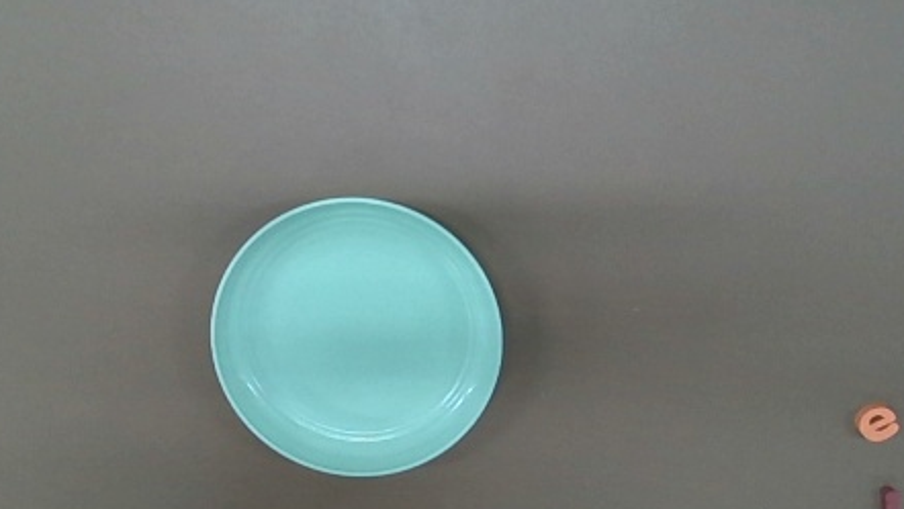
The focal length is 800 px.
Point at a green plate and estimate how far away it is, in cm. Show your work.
Location: (358, 315)
Edge pixels: (211, 337), (502, 337)
Span in the image = 502 - 211 = 291 px
Physical span ≈ 19.6 cm
Distance = focal length · physical span / span in the image = 800 · 19.6 / 291 = 53.9 cm
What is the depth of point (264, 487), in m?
0.589
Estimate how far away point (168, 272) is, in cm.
55.7
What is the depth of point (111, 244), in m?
0.555
